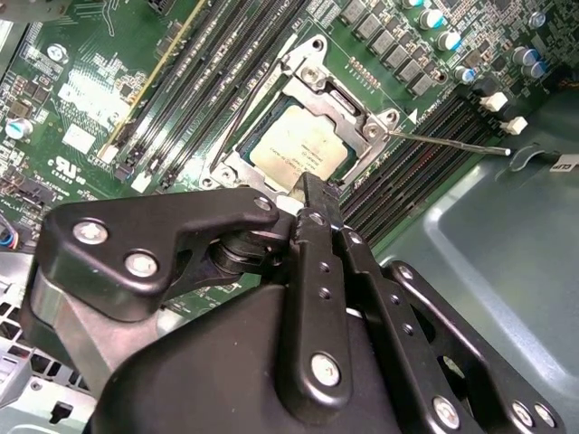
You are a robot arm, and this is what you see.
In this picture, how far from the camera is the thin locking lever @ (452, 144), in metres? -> The depth is 0.18 metres.
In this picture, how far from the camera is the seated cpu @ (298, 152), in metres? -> The depth is 0.19 metres.
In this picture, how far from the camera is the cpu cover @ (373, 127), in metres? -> The depth is 0.19 metres.
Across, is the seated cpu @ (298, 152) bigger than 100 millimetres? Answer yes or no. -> No.
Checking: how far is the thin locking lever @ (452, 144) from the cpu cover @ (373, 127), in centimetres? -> It's about 4 centimetres.
